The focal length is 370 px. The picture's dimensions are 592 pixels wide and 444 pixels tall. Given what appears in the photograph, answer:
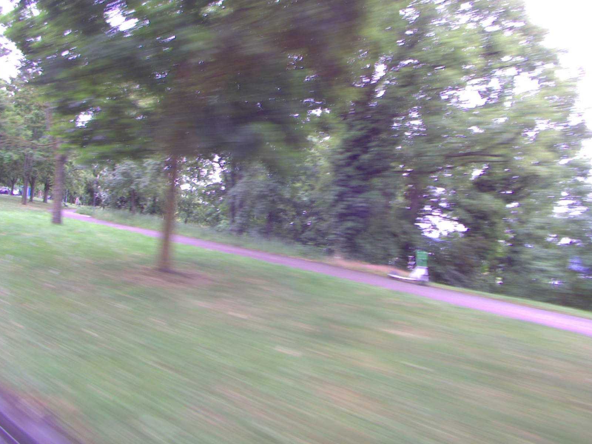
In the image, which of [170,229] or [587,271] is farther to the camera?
[587,271]

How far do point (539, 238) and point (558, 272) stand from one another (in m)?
1.39

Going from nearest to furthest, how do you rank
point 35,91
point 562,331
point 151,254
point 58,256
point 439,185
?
point 35,91
point 562,331
point 58,256
point 151,254
point 439,185

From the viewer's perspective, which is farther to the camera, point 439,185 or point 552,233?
point 439,185

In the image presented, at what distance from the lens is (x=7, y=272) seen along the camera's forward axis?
5948mm

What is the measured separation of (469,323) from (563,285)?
983 centimetres

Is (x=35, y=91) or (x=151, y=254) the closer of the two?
(x=35, y=91)

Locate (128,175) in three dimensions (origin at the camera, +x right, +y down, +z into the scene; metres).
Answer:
(-11.51, -3.08, 25.16)

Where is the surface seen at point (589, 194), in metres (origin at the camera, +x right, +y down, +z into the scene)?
(11.22, -1.01, 14.05)

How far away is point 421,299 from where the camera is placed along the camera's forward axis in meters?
8.38

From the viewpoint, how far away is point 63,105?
19.3 feet

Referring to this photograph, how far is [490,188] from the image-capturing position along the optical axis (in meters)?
22.5

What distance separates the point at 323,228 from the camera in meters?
30.6

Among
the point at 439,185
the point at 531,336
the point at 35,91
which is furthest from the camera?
the point at 439,185

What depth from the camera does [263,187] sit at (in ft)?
59.4

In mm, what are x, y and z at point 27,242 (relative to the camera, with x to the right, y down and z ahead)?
(-6656, 495, 9003)

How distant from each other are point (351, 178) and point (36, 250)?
10522 millimetres

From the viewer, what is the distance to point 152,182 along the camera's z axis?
24197mm

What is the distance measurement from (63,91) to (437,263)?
1716cm

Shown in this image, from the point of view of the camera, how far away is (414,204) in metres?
20.1

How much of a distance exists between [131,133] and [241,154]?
5.23 metres

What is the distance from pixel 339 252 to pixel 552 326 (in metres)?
8.68

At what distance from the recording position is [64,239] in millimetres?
10438
